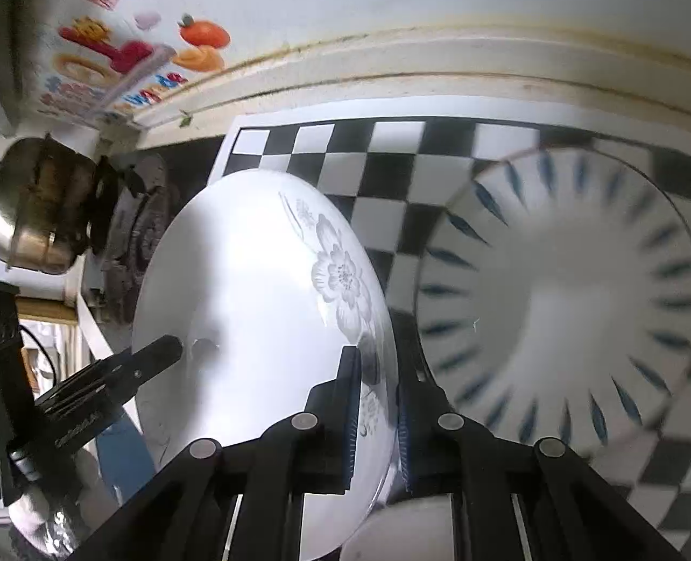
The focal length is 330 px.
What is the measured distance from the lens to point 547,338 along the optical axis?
179 millimetres

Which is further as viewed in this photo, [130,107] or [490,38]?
[130,107]

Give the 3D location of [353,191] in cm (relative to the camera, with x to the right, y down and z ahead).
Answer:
(0.6, -7.4, 27.2)

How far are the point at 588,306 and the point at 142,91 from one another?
0.594 m

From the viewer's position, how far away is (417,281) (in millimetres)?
232

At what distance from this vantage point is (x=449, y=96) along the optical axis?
0.232 m

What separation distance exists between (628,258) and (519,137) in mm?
116

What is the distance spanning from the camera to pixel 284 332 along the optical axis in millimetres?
169

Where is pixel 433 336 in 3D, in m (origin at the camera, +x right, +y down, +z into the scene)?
(0.060, 0.039, 0.222)

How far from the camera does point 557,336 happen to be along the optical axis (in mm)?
176

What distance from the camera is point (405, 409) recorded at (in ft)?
0.266

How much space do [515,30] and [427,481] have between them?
25.3cm

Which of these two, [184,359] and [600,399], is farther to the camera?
[184,359]

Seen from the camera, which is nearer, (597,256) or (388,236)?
(597,256)

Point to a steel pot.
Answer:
[36, 213]

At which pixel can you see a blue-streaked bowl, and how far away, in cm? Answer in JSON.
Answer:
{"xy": [564, 294], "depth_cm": 17.7}

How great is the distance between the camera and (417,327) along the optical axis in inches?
9.00

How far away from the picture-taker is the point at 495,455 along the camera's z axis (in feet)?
0.193

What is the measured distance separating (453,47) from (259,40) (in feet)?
0.583

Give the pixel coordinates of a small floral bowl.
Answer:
(392, 556)
